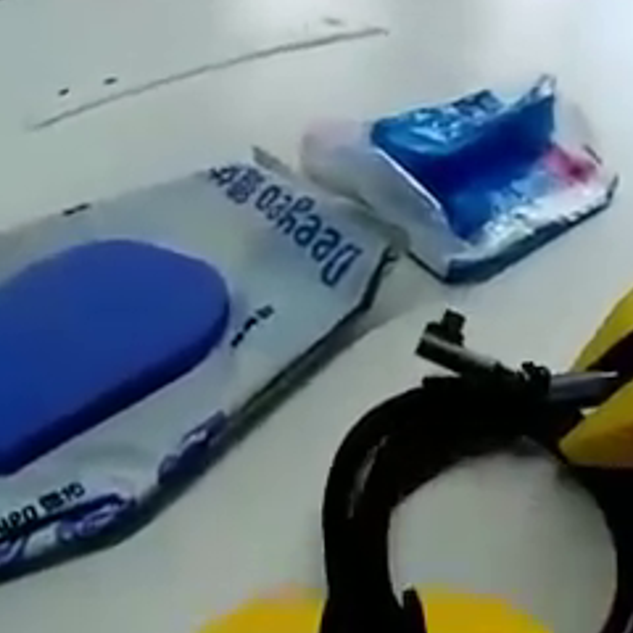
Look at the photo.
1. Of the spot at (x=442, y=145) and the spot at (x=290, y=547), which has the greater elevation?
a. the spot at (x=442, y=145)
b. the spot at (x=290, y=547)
a. the spot at (x=442, y=145)
